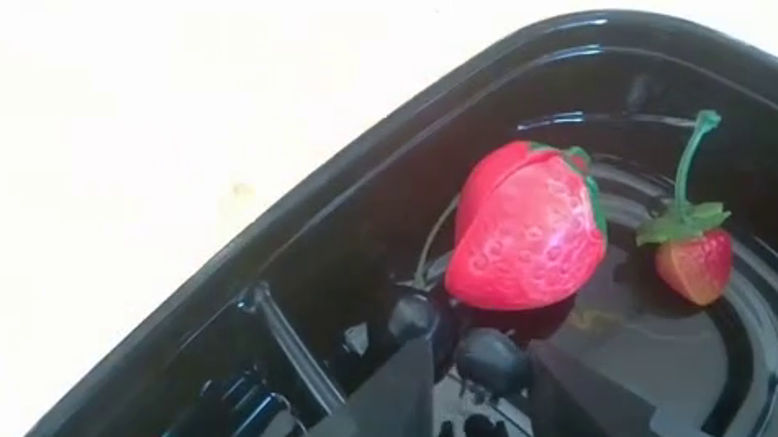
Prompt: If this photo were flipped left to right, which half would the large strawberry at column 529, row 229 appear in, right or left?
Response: left

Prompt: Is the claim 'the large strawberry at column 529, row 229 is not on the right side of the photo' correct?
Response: no

